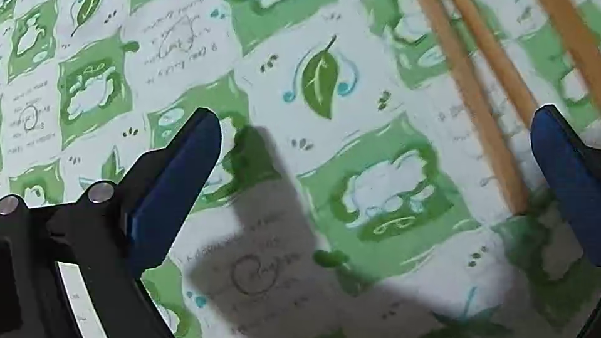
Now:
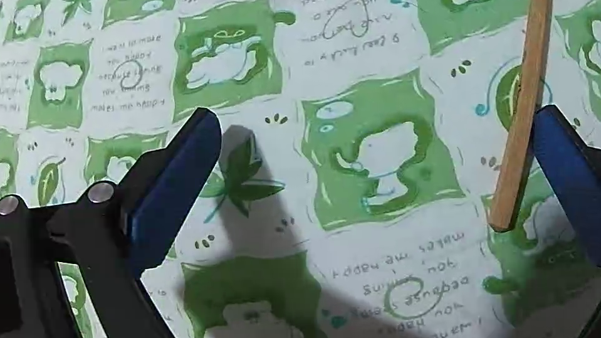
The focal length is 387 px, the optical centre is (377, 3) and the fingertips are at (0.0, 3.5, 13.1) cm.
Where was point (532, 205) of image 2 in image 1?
[348, 179]
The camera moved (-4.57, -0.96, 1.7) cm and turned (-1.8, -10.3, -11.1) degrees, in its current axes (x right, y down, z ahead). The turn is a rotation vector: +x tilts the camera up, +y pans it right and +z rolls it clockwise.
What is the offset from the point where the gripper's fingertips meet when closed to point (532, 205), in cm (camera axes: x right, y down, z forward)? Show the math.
Same point in image 1: (348, 179)
Lens distortion: too large to triangulate
Depth by eye ≈ 9.8 cm
Right of the camera ≈ 4.7 cm
Down from the camera ≈ 6.1 cm
From the fingertips = (right, down, depth) − fingertips = (4.7, 6.1, 9.8) − (0.0, 3.5, 13.1) = (4.7, 2.6, -3.3) cm
Would closing now pinch that exact spot? maybe
